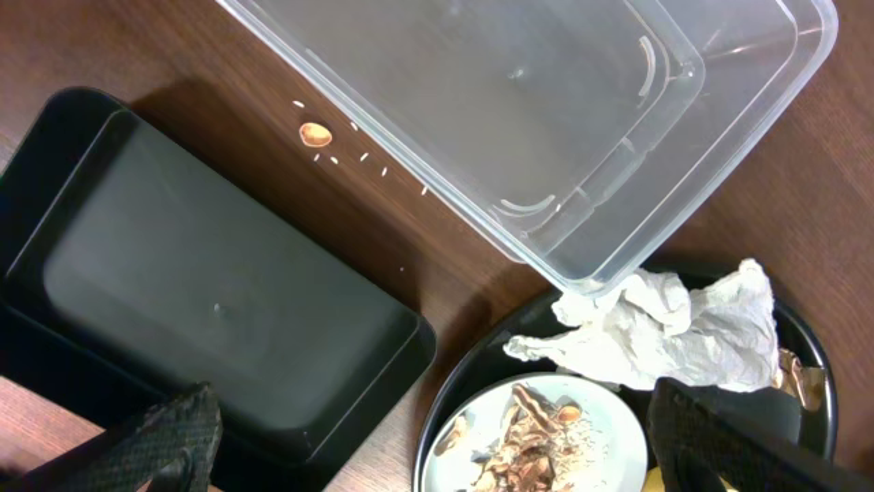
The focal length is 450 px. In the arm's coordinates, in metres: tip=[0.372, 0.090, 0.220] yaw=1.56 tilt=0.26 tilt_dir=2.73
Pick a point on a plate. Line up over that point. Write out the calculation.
Plate: at (617, 432)
Where the gripper would land: (404, 225)
Offset right in the image ≈ 0.172 m
Offset up in the image ≈ -0.171 m
Image right, in the arm's axes = (cos(yaw), sin(yaw)) = (cos(1.56), sin(1.56)) = (0.011, 1.000)
Image up, in the arm's axes = (-sin(yaw), cos(yaw)) = (-1.000, 0.011)
Move = offset right × image right + offset up × image up = 0.172 × (0.011, 1.000) + (-0.171) × (-1.000, 0.011) = (0.173, 0.170) m
New position = tip + move = (0.372, 0.090) + (0.173, 0.170) = (0.545, 0.260) m
Distance to move = √(0.173² + 0.170²) = 0.243 m
Lined up already (within 0.02 m)? 0.243 ≥ 0.02, so no
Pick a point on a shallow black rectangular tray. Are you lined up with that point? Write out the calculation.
Shallow black rectangular tray: at (86, 369)
Where the gripper would land: (404, 225)
Offset right in the image ≈ -0.226 m
Offset up in the image ≈ -0.099 m
Image right, in the arm's axes = (cos(yaw), sin(yaw)) = (cos(1.56), sin(1.56)) = (0.011, 1.000)
Image up, in the arm's axes = (-sin(yaw), cos(yaw)) = (-1.000, 0.011)
Move = offset right × image right + offset up × image up = -0.226 × (0.011, 1.000) + (-0.099) × (-1.000, 0.011) = (0.097, -0.227) m
New position = tip + move = (0.372, 0.090) + (0.097, -0.227) = (0.469, -0.137) m
Distance to move = √(0.097² + (-0.227)²) = 0.247 m
Lined up (within 0.02 m)? 0.247 ≥ 0.02, so no
